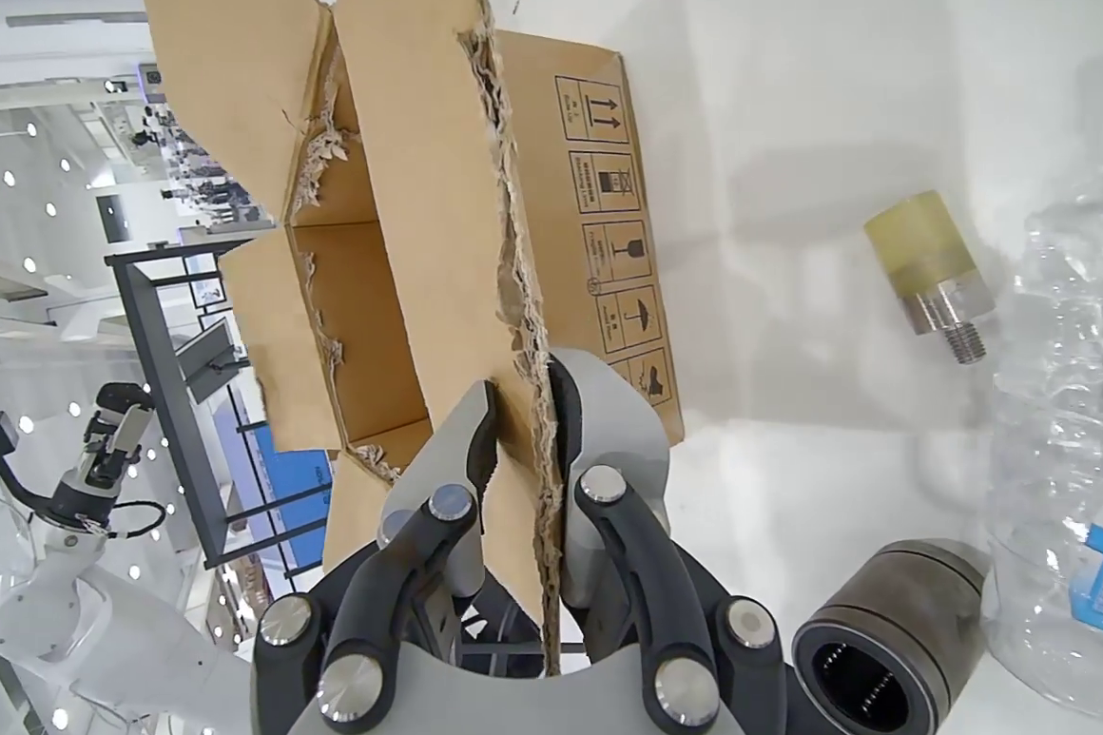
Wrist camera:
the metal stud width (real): 2.7 cm
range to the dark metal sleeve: 14.5 cm
